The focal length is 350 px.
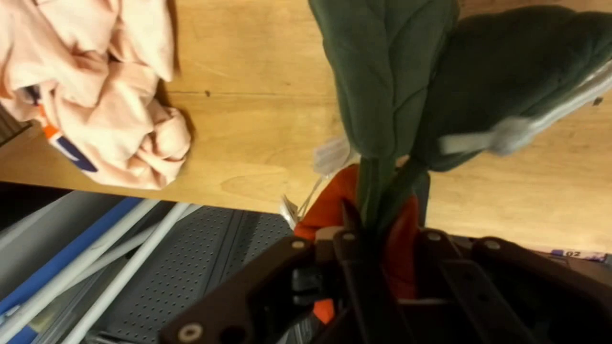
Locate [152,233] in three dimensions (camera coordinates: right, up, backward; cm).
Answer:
(-43.3, -16.7, -97.7)

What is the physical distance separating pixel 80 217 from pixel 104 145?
1.024 meters

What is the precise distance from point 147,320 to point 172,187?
0.636 meters

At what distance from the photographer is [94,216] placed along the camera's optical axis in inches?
46.46

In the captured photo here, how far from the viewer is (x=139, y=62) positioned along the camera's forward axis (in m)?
0.300

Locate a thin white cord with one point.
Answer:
(513, 136)

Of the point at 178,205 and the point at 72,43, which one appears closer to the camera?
the point at 72,43

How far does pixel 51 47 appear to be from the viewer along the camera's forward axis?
25.7cm

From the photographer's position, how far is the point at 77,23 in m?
0.259

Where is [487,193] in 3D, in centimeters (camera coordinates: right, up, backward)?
(15.5, -1.7, -30.3)

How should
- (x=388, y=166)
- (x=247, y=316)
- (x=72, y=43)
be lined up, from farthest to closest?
(x=72, y=43) → (x=388, y=166) → (x=247, y=316)

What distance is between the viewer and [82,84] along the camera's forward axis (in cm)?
27.0

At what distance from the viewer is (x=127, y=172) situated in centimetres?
33.5

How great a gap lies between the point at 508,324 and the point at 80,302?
122.9 cm

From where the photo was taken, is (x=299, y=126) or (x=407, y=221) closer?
(x=407, y=221)

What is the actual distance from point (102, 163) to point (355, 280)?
0.303 m

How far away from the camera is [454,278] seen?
9.6 centimetres

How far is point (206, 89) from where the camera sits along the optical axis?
12.25 inches
